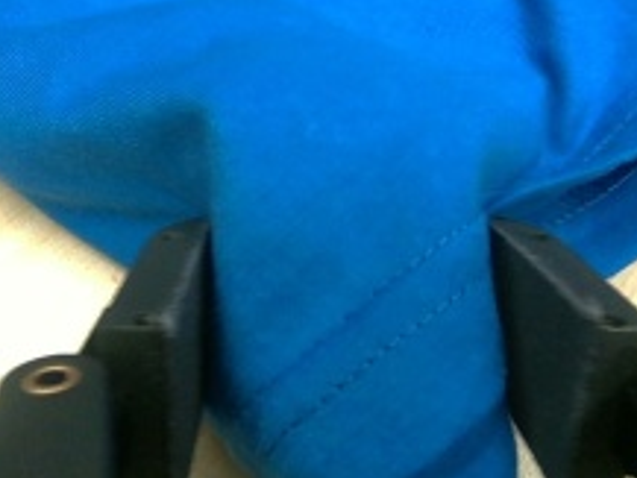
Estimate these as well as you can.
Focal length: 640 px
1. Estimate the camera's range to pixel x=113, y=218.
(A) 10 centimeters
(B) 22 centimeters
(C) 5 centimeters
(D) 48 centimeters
A
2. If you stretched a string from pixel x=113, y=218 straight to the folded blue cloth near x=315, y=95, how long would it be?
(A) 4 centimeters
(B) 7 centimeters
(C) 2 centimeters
A
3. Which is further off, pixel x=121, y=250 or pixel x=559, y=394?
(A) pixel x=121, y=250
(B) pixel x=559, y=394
A
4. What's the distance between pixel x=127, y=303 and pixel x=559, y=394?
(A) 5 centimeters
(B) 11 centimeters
A
